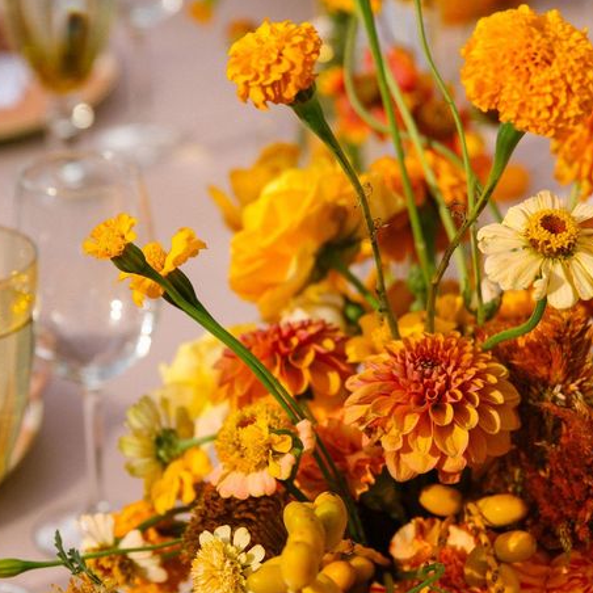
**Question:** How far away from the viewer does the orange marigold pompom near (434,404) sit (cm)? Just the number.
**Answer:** 112

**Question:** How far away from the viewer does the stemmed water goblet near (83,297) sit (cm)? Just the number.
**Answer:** 141

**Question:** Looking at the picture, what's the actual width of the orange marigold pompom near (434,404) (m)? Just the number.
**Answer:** 0.07

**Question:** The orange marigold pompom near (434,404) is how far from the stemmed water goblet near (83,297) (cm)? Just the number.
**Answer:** 35

